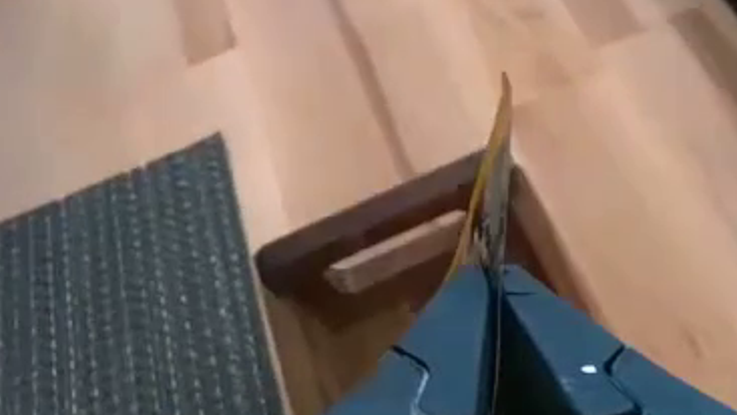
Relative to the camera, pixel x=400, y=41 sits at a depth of 0.27 m.
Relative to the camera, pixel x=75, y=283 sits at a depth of 0.26 m.
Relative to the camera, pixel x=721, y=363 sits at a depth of 0.18 m.
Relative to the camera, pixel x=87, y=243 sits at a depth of 0.26 m.
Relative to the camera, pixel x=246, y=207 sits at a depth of 0.25 m.
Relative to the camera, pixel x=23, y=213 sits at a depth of 0.28 m.
